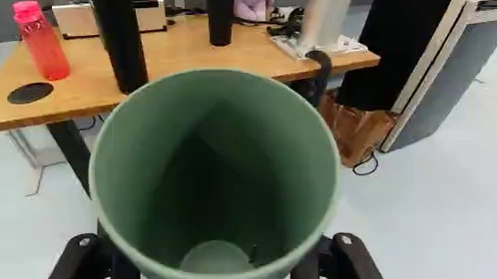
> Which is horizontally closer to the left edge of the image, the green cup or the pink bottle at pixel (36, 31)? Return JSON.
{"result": "the pink bottle"}
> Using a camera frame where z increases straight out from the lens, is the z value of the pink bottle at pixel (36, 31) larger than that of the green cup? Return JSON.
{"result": "yes"}
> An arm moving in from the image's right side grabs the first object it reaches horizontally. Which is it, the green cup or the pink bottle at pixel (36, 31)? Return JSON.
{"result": "the green cup"}
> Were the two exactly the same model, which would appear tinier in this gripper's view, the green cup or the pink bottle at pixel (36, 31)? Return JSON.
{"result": "the pink bottle"}
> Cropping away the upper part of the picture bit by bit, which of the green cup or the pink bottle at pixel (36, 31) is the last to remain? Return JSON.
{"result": "the green cup"}
